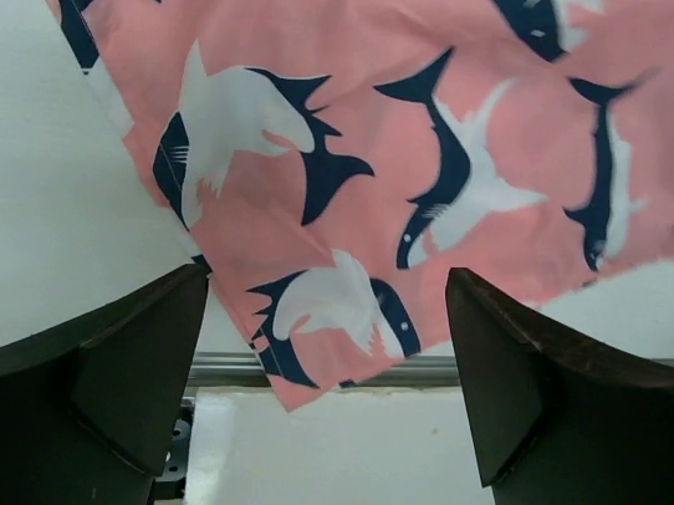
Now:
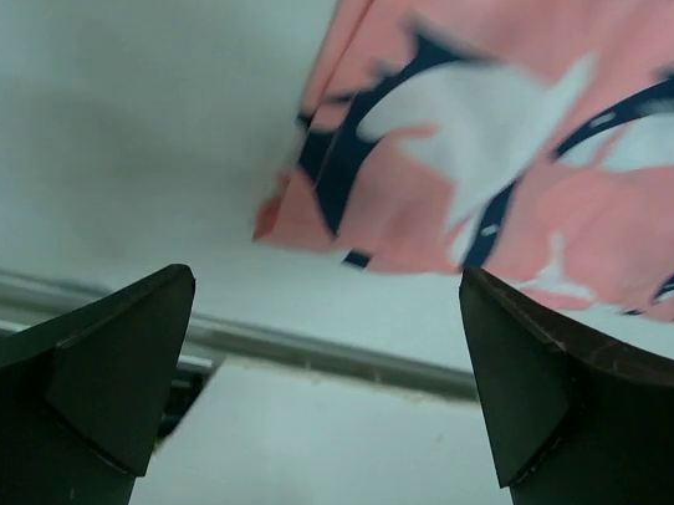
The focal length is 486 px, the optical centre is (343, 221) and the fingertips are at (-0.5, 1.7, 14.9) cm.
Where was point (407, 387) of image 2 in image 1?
[375, 386]
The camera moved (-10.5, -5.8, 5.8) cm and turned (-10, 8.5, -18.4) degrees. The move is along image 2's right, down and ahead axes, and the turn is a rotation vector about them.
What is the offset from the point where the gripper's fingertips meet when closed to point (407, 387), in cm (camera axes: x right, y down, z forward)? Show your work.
Match in image 1: (375, 386)
Lens distortion: small
With the camera's turn undone = (375, 386) rotated by (10, -8.5, 18.4) degrees = (265, 288)
Shift in x = 265 - 407 = -142 px
Pixels from centre = 265 - 343 = -78 px
Depth = (focal length · move right - pixels from centre · move ahead) / shift = (486 · (-10.5) - (-78) · 5.8) / (-142) = (-5103 - (-452.4)) / (-142) = -4650.6 / (-142) = 32.8 cm
Right of the camera = (x - centre x) · depth / focal length = (407 - 343) · 32.8 / 486 = 4.3 cm
Down from the camera = (y - centre y) · depth / focal length = (387 - 221) · 32.8 / 486 = 11.2 cm
Offset = (right, down, depth) - fingertips = (4.3, 11.2, 32.8) - (-0.5, 1.7, 14.9) = (4.8, 9.5, 17.9) cm
Is that point where the fingertips would close? no
